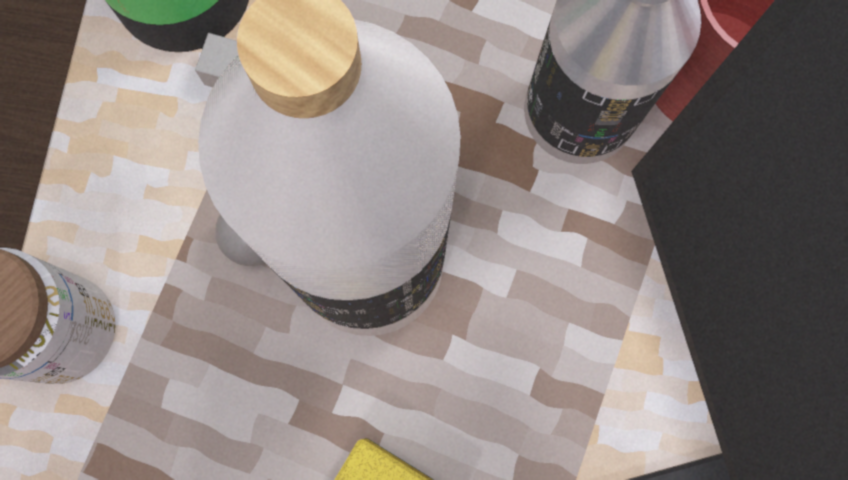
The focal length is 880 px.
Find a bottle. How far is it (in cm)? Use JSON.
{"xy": [335, 161], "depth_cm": 25.0}
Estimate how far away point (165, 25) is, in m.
0.51
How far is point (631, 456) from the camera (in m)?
0.50
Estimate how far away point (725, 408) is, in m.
0.36
